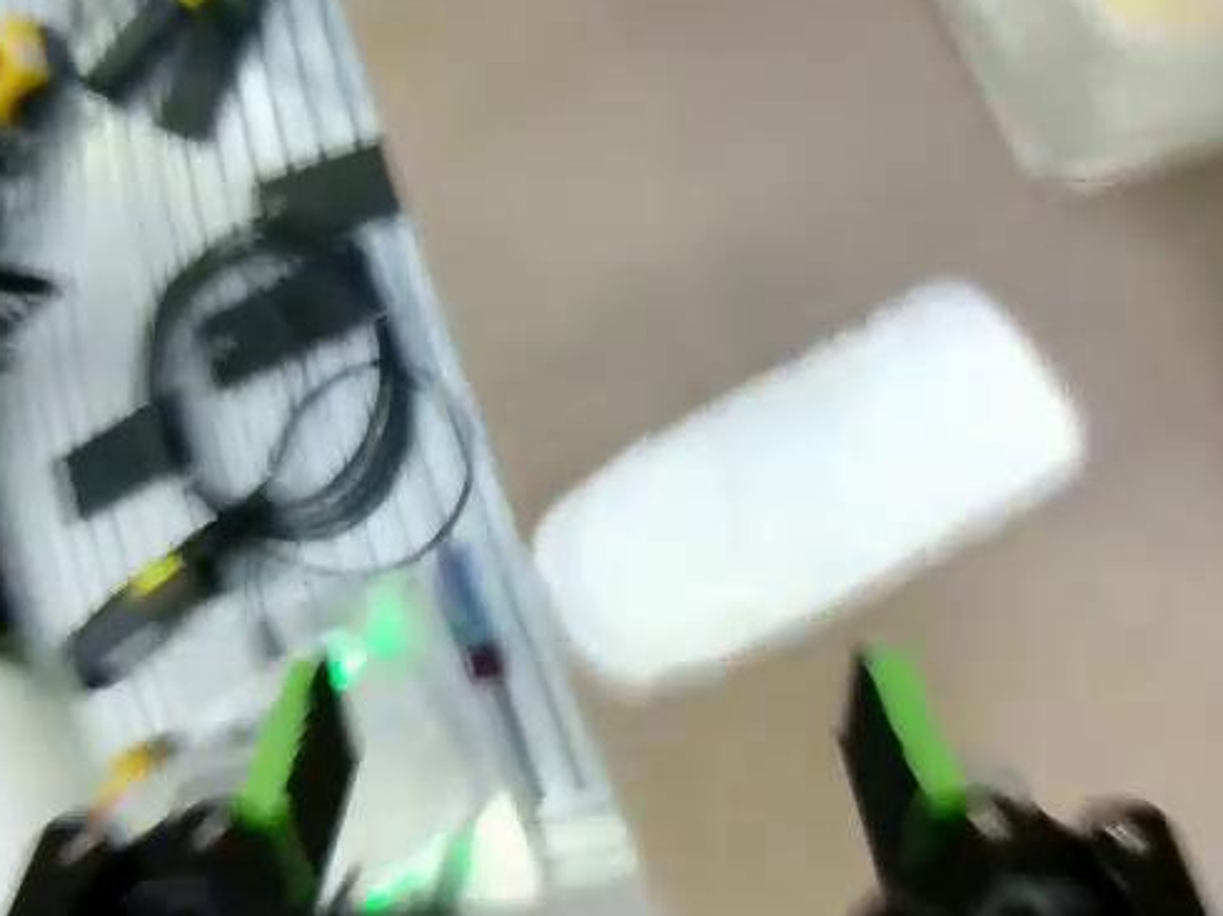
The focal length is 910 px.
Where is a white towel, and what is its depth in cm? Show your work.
Pixel: (807, 485)
Endpoints: (562, 628), (1044, 359)
Size in pixels = sqrt((1044 - 562)**2 + (628 - 359)**2) = 552 px
Actual size ~ 21.4 cm
Distance = focal length * actual size / size in pixels = 910 * 21.4 / 552 = 35.3 cm
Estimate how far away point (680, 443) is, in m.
0.356
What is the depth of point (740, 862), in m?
0.387
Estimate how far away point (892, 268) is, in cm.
38.8
